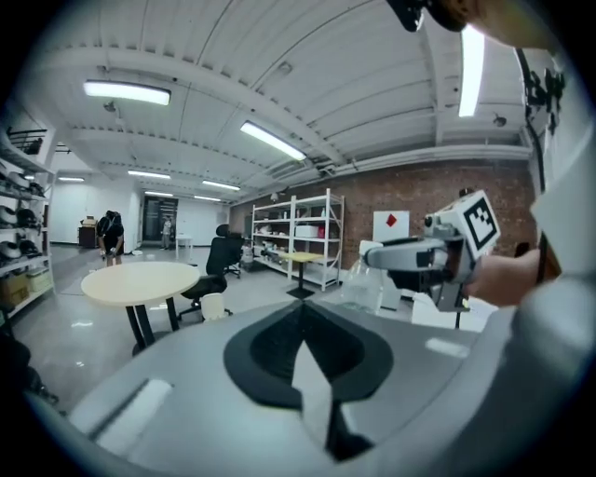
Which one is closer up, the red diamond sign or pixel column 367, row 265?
pixel column 367, row 265

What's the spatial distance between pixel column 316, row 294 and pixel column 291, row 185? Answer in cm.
302

